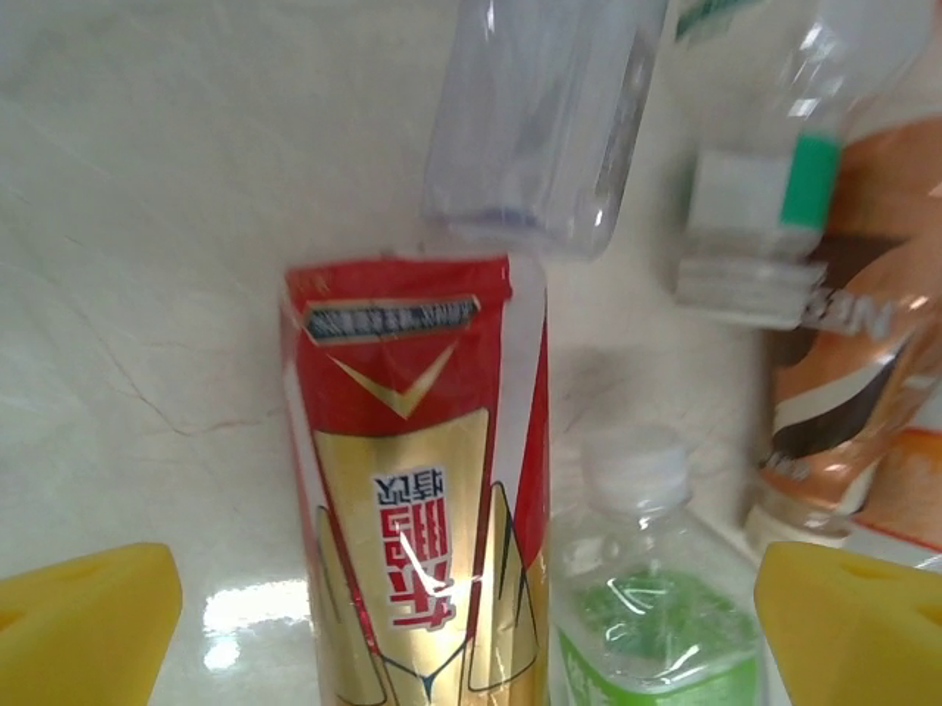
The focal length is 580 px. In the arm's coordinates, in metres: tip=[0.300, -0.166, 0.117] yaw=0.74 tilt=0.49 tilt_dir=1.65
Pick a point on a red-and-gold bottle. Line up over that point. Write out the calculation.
Red-and-gold bottle: at (420, 500)
Spot straight below the gripper: (419, 510)
Gap right in the picture ≈ -0.001 m
Gap up in the picture ≈ 0.002 m
Picture right, in the arm's axes = (cos(yaw), sin(yaw)) = (cos(0.74), sin(0.74)) = (0.738, 0.674)
Picture up, in the arm's axes = (-sin(yaw), cos(yaw)) = (-0.674, 0.738)
Move = gap right × picture right + gap up × picture up = -0.001 × (0.738, 0.674) + 0.002 × (-0.674, 0.738) = (-0.002, 0.001) m
Goal = tip + move = (0.300, -0.166) + (-0.002, 0.001) = (0.298, -0.165) m
Distance to move = √((-0.002)² + 0.001²) = 0.002 m
Lined up to begin with (within 0.02 m)? 0.002 < 0.02, so yes
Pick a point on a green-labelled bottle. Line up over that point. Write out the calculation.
Green-labelled bottle: at (648, 618)
Spot straight below the gripper: (419, 510)
Gap right in the picture ≈ 0.078 m
Gap up in the picture ≈ -0.052 m
Picture right, in the arm's axes = (cos(yaw), sin(yaw)) = (cos(0.74), sin(0.74)) = (0.738, 0.674)
Picture up, in the arm's axes = (-sin(yaw), cos(yaw)) = (-0.674, 0.738)
Move = gap right × picture right + gap up × picture up = 0.078 × (0.738, 0.674) + (-0.052) × (-0.674, 0.738) = (0.093, 0.014) m
Goal = tip + move = (0.300, -0.166) + (0.093, 0.014) = (0.393, -0.152) m
Distance to move = √(0.093² + 0.014²) = 0.094 m
Lined up to begin with (within 0.02 m)? 0.094 ≥ 0.02, so no
